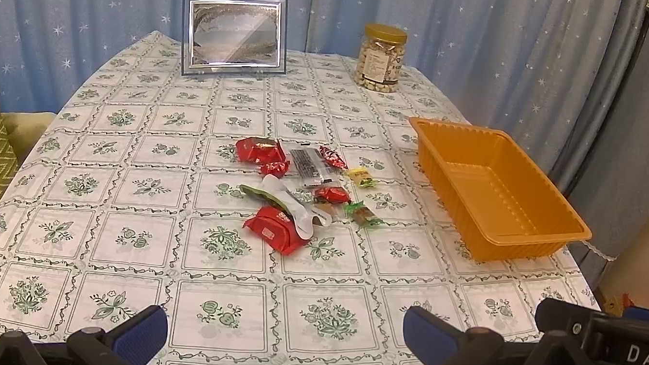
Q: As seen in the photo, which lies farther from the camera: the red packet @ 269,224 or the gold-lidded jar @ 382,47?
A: The gold-lidded jar.
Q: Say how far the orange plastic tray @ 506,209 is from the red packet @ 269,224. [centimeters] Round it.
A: 38 centimeters.
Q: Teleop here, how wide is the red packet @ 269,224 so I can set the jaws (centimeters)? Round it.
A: 4 centimeters.
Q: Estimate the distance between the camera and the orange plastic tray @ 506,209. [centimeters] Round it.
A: 50 centimeters.
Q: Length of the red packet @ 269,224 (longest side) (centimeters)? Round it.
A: 6 centimeters.
